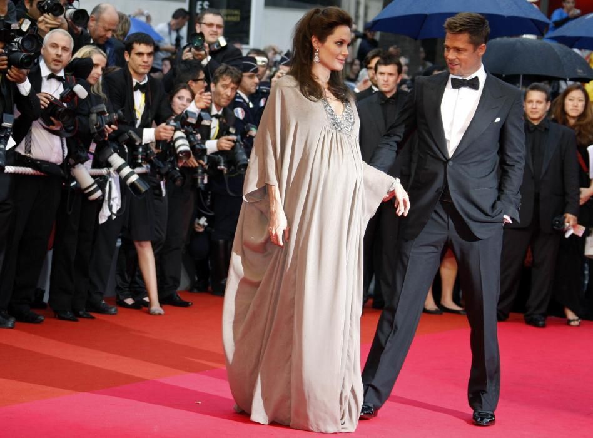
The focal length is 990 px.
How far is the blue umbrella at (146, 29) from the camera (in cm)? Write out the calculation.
Edges: (129, 28), (163, 38)
Physical size: about 39.3 cm
Size in the image = sqrt((163 - 129)^2 + (38 - 28)^2) = 35 px
Depth = focal length * physical size / size in the image = 990 * 39.3 / 35 = 1111.6 cm
